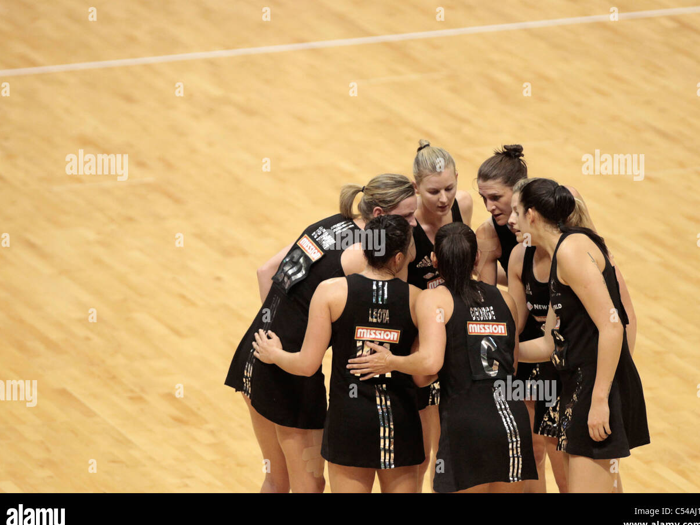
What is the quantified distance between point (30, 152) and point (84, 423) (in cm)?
650

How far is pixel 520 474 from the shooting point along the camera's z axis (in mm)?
8301

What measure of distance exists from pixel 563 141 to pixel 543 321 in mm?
9716

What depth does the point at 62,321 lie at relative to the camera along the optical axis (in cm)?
1477

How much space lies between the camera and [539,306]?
9.19 meters

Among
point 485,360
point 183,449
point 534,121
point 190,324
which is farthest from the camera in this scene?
point 534,121

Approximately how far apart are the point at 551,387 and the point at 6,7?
585 inches

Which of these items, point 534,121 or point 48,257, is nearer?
point 48,257

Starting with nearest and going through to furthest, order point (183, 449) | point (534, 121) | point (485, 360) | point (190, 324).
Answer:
point (485, 360)
point (183, 449)
point (190, 324)
point (534, 121)

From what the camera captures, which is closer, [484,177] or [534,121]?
[484,177]

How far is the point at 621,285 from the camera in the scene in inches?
345

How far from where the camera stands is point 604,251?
8.19 metres

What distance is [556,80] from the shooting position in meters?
20.6

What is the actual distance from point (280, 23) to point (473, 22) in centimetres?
205

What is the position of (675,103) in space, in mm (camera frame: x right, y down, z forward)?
(3075, -1503, 19998)

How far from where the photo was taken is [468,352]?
8.27m

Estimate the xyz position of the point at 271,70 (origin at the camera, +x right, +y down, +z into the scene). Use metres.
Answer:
(-0.78, -1.91, 21.01)

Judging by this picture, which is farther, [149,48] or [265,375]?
[149,48]

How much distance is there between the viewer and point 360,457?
837 cm

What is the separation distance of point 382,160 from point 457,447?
33.7 feet

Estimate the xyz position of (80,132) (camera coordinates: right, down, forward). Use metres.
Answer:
(-2.42, -1.17, 19.05)

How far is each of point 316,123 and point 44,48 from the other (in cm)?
354

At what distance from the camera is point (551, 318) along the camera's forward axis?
8.55 m
